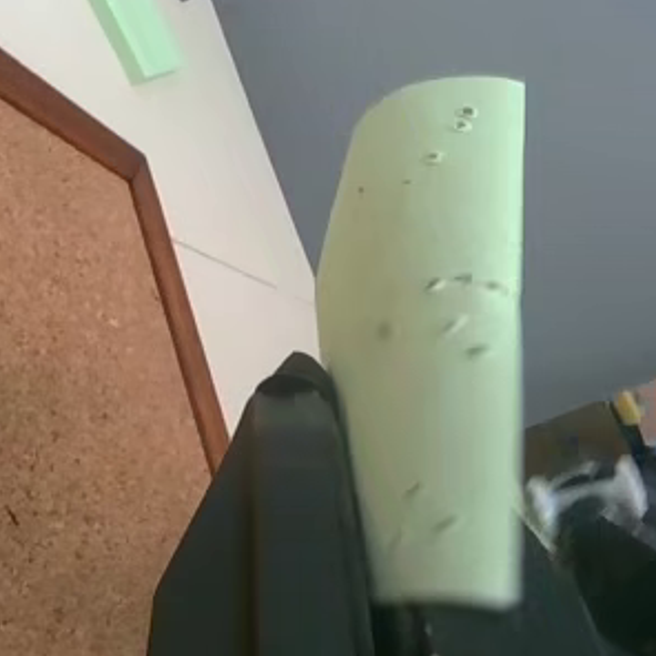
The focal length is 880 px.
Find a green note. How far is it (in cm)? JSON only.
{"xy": [435, 346], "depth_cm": 7.4}
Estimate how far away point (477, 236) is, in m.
0.078
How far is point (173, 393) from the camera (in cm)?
27.0
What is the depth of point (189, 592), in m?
0.065
